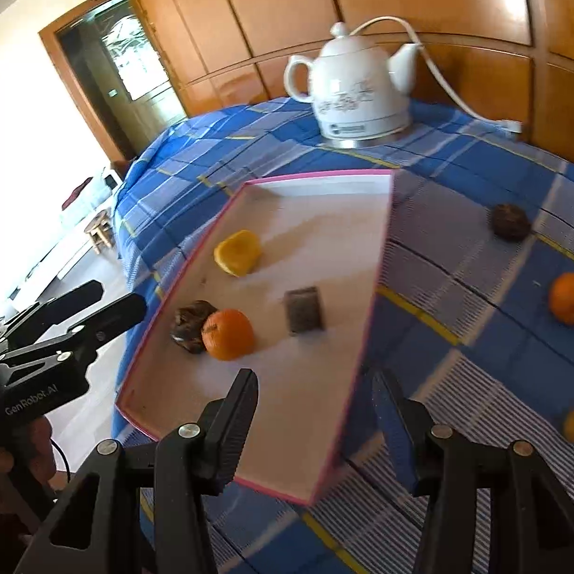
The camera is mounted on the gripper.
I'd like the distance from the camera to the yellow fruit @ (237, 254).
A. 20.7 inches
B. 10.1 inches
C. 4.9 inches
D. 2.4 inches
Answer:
B.
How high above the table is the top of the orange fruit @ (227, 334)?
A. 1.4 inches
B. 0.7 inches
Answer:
A.
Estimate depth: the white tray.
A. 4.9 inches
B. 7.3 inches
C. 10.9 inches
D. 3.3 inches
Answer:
C.
